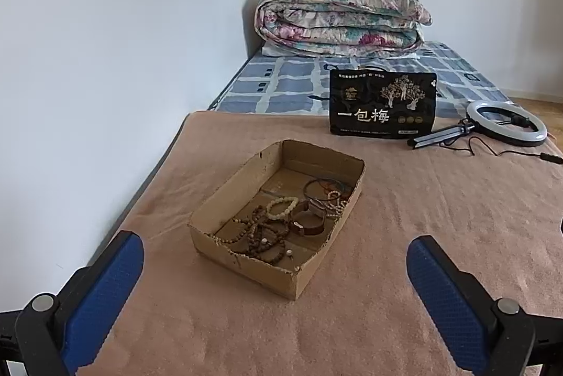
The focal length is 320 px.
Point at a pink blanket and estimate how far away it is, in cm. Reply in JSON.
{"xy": [322, 338], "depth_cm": 32.0}
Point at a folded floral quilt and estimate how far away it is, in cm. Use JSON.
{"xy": [338, 21], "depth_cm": 125.3}
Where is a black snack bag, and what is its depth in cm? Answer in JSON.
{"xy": [382, 103], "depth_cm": 66.3}
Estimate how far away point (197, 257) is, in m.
0.434
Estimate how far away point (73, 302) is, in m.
0.070
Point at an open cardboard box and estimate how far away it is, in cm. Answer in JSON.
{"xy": [218, 202], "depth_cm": 46.9}
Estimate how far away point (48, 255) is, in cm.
34.4
